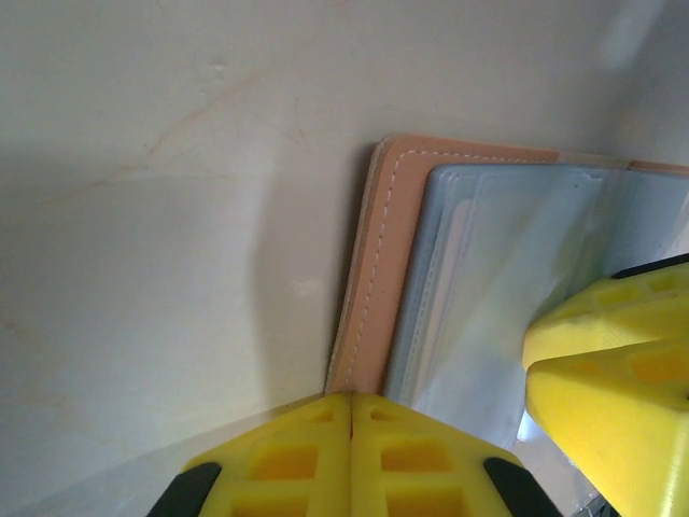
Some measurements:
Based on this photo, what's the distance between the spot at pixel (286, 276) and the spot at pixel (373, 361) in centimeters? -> 3.0 centimetres
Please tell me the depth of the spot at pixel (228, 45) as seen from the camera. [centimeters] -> 5.5 centimetres
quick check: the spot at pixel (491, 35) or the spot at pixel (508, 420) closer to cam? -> The spot at pixel (491, 35)
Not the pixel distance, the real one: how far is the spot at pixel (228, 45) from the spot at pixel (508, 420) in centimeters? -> 14.1 centimetres
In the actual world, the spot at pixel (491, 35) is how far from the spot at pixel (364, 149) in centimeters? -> 3.6 centimetres
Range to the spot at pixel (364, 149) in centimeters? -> 7.4 centimetres
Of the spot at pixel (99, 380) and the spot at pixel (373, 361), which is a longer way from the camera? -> The spot at pixel (373, 361)
